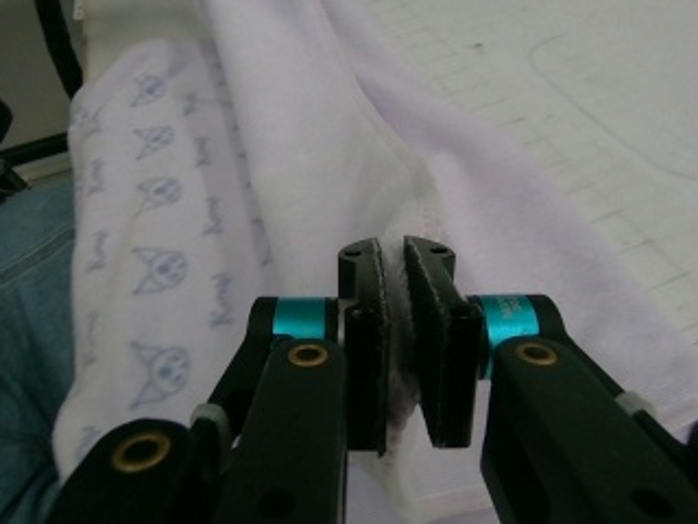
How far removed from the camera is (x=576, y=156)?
24.0cm

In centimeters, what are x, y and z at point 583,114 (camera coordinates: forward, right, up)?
(25.9, 12.7, 8.0)

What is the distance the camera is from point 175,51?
355mm

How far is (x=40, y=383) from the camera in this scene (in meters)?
0.351

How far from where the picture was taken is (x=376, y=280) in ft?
0.302

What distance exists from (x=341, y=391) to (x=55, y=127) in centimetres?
164.9

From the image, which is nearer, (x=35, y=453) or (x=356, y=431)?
(x=356, y=431)

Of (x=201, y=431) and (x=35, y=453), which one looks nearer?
(x=201, y=431)

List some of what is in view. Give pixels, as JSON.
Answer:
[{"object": "cloth", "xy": [241, 164]}]

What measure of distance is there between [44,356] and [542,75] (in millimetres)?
396

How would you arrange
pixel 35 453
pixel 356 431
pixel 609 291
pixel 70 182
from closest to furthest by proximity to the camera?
pixel 356 431 < pixel 609 291 < pixel 35 453 < pixel 70 182

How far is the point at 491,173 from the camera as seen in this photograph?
0.224 metres

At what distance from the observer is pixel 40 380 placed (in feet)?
1.151

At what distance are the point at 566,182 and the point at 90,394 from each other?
0.232 meters

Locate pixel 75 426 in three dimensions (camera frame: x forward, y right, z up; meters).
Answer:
(0.181, -0.106, -0.064)

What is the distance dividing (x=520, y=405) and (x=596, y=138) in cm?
22.8

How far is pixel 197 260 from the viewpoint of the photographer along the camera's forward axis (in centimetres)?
22.6

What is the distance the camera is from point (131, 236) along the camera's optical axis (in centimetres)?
24.0
